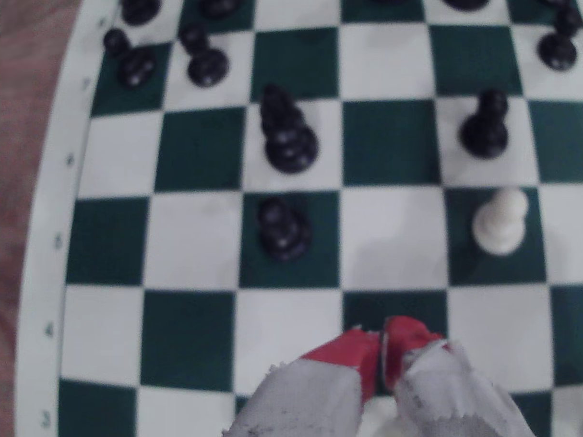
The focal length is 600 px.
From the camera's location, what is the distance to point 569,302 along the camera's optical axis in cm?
18.9

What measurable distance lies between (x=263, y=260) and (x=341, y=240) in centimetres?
2.9

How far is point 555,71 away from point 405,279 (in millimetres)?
110

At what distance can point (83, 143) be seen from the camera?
239 mm

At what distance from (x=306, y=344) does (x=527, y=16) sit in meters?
0.17

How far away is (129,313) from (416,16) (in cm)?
16.9

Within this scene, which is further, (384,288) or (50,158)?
(50,158)

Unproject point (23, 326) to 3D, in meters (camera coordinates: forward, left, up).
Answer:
(0.216, 0.111, -0.044)

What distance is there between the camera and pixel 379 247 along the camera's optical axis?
20.7 cm

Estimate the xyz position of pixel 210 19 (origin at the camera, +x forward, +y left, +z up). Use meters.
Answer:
(0.253, 0.038, 0.090)

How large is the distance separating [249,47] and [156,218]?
0.08 m

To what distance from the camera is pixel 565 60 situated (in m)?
0.21

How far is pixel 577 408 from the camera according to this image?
17.6 centimetres

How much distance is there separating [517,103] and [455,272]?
7.5cm

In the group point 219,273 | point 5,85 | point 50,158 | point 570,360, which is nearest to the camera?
point 570,360

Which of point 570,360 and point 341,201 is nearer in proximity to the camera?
point 570,360

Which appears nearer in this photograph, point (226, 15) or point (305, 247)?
point (305, 247)

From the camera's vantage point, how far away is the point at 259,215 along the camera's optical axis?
0.626ft

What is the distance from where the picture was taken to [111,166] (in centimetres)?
23.3

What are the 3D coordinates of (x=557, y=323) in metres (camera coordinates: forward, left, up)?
(0.188, -0.092, -0.037)

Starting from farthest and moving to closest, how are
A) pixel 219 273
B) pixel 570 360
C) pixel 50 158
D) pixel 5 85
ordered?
pixel 5 85 > pixel 50 158 > pixel 219 273 > pixel 570 360

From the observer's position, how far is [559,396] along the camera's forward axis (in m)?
0.18

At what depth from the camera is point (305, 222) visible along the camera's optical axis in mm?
206
